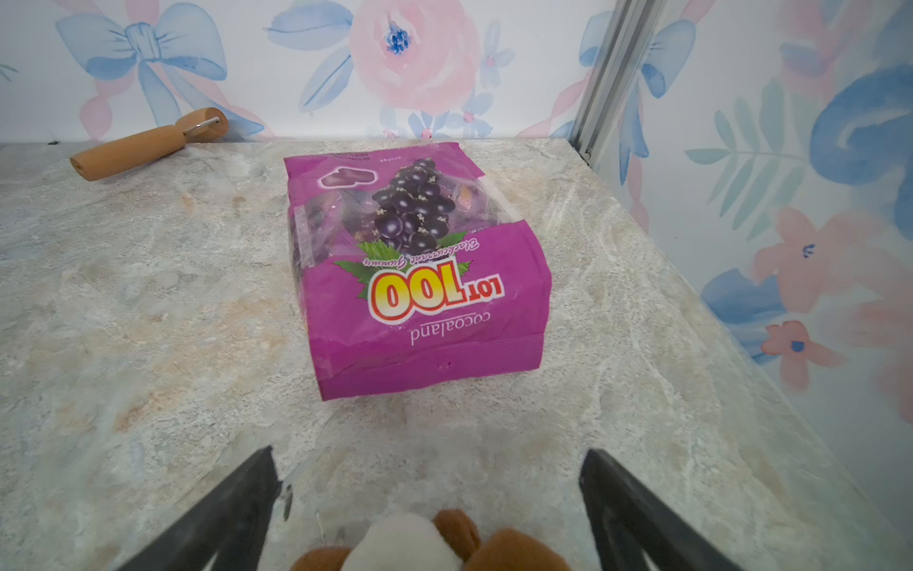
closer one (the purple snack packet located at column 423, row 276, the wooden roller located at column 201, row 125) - The purple snack packet.
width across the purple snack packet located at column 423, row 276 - 13.6 cm.
